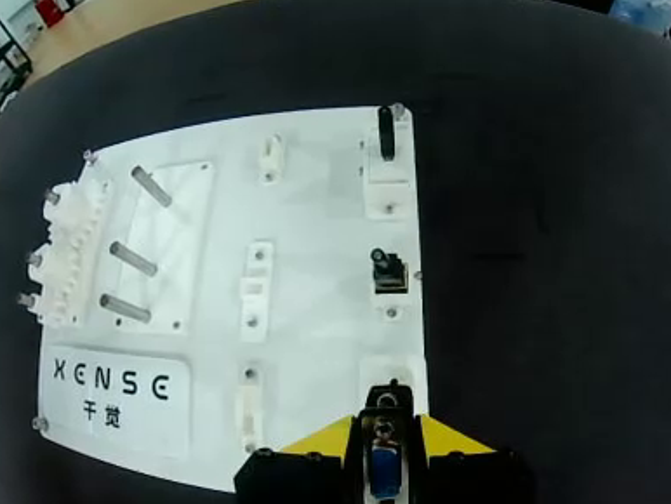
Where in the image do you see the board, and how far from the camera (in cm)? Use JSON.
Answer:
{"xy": [327, 318], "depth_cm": 20.0}

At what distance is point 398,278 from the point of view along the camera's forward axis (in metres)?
0.18

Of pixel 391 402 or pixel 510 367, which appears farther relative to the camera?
pixel 510 367

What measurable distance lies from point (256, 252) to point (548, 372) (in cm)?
18.6

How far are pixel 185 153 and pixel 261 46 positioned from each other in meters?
0.14

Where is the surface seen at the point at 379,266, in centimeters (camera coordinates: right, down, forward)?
(2.2, 0.7, 18.2)

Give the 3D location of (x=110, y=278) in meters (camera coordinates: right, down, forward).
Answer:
(-0.168, 0.015, 0.235)

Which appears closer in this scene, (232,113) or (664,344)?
(664,344)

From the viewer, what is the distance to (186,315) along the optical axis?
212 mm

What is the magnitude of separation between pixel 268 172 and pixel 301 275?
0.08 meters

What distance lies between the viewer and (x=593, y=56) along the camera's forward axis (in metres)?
0.27

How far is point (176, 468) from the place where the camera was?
0.18m

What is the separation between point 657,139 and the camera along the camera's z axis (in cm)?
22.1

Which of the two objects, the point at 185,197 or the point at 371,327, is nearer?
the point at 371,327

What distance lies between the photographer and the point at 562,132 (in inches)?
9.16

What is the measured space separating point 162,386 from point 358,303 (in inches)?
5.22

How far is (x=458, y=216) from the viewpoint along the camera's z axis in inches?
8.55

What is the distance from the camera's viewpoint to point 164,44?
357 millimetres
